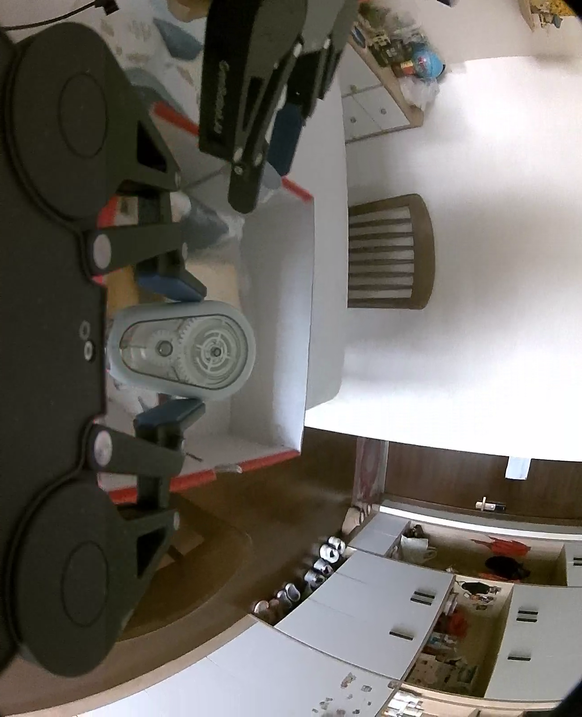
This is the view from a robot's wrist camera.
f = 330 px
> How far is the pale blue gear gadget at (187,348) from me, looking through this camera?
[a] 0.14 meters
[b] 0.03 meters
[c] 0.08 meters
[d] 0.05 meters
[a]
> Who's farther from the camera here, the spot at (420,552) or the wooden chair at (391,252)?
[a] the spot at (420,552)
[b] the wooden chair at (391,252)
[a]
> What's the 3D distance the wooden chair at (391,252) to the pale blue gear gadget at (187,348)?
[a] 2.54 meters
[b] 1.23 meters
[b]
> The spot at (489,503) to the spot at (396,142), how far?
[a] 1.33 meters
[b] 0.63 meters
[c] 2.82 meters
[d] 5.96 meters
[c]
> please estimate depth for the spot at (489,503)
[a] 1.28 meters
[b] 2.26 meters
[b]
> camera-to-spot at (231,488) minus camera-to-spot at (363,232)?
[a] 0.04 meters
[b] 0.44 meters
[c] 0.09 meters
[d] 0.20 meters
[d]
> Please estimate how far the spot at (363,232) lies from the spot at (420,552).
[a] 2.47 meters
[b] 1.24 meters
[a]
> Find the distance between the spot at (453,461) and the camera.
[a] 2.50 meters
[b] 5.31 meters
[a]
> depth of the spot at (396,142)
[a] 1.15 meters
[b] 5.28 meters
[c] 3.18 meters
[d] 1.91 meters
[a]
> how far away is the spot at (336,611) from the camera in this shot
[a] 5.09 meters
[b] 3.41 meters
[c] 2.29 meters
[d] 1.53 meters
[d]
